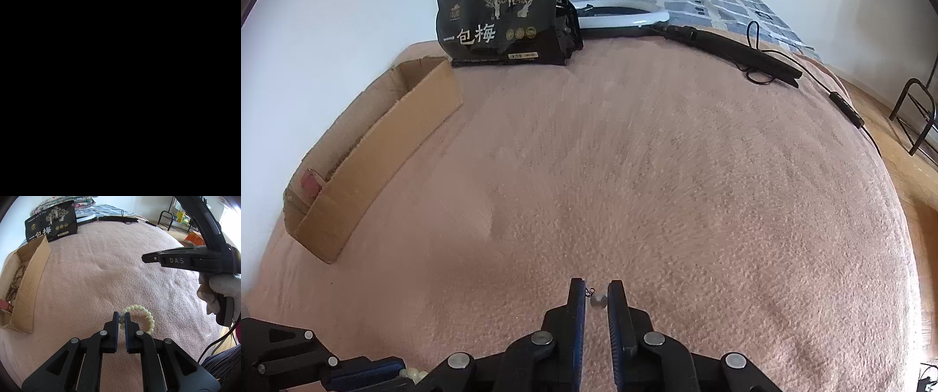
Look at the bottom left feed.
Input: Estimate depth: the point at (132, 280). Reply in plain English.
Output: Its depth is about 18.4 centimeters.
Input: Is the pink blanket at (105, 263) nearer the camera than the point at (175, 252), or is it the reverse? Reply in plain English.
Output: The point at (175, 252) is the nearer one.
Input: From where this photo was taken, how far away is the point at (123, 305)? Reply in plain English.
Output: Approximately 15.6 centimeters.
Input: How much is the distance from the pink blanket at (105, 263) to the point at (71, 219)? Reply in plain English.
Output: Looks like 25.5 centimeters.
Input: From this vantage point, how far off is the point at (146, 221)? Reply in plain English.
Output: It's 42.5 centimeters away.
